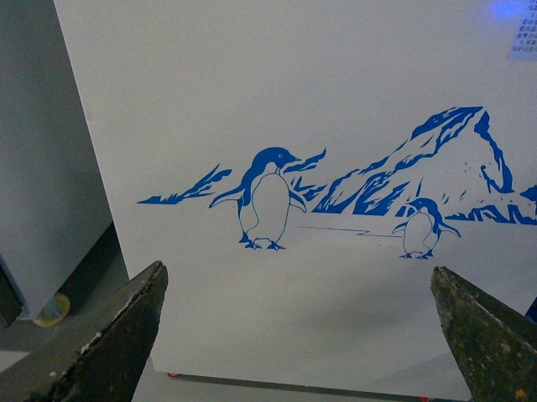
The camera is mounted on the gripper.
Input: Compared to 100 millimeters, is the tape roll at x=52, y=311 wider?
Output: no
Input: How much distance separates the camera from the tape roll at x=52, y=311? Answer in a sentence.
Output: The tape roll at x=52, y=311 has a depth from the camera of 65.4 centimeters.
